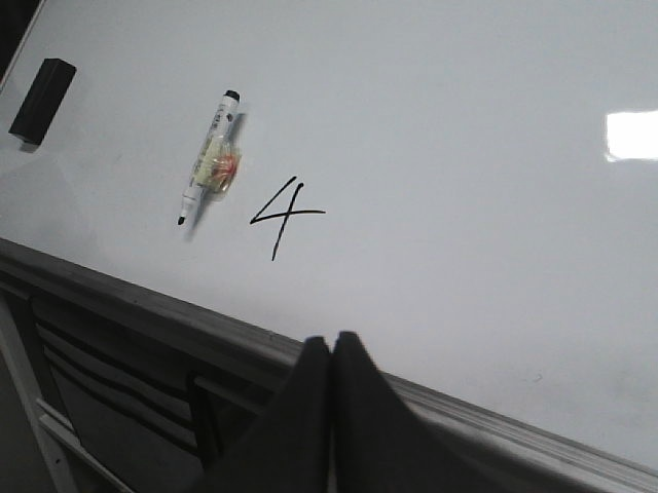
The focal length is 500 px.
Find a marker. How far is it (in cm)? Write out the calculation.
Pixel: (192, 195)
Endpoints: (181, 224), (234, 91)
Size in pixels = sqrt((234 - 181)^2 + (224 - 91)^2) = 143 px
Physical size: about 12.9 cm
Depth = focal length * physical size / size in pixels = 500 * 12.9 / 143 = 45.1 cm
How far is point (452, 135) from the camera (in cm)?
34.4
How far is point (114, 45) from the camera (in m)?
0.676
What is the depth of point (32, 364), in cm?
98.7
